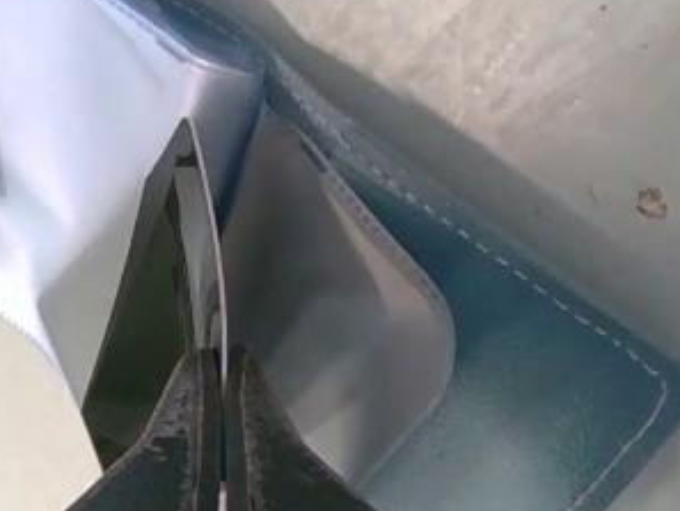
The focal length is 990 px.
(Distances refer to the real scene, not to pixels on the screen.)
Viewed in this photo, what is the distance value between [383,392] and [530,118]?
4.7 centimetres

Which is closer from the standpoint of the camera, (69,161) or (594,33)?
(594,33)

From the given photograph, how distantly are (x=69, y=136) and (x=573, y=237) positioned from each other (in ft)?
0.291

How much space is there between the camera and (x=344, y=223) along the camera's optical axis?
14.2 cm

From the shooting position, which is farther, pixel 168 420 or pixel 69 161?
pixel 69 161

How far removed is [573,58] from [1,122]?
110 millimetres

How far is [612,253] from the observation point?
13.2 centimetres

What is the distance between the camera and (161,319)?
0.551ft

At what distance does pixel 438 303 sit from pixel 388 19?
40 millimetres

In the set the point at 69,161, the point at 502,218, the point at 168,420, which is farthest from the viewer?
the point at 69,161

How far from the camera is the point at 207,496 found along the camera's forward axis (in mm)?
92

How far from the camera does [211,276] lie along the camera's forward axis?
0.492ft

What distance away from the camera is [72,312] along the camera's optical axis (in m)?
0.194

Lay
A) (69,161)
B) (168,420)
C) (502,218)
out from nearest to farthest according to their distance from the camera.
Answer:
(168,420)
(502,218)
(69,161)

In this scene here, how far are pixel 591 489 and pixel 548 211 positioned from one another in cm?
3.9

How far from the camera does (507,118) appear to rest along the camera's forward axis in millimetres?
133

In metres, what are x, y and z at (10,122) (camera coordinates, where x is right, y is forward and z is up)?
(-0.062, 0.181, 0.025)

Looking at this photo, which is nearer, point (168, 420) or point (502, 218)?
point (168, 420)

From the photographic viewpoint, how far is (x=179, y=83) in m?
0.148

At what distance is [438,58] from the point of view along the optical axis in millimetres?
135

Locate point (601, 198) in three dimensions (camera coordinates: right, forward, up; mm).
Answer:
(33, 130, 7)

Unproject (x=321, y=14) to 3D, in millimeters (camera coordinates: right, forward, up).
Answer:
(-3, 143, 35)
